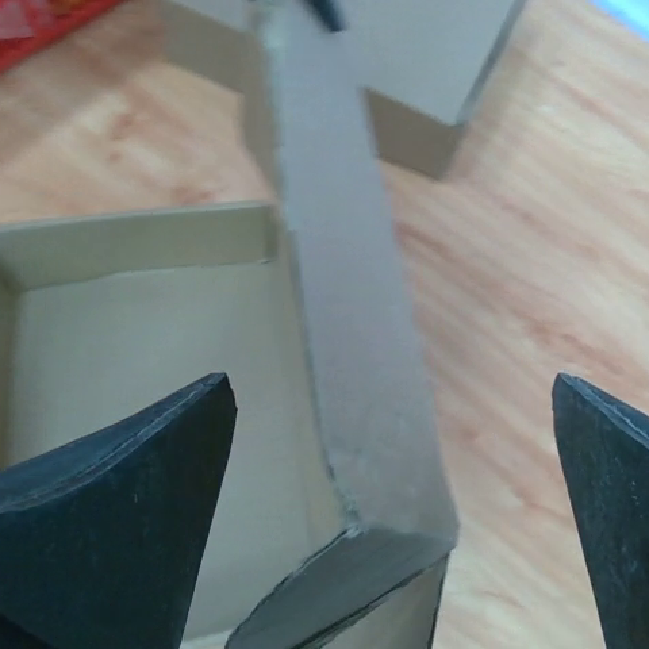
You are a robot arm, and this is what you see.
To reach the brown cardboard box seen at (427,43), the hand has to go right.
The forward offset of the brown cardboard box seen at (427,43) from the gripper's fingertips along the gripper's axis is 38.2 centimeters.
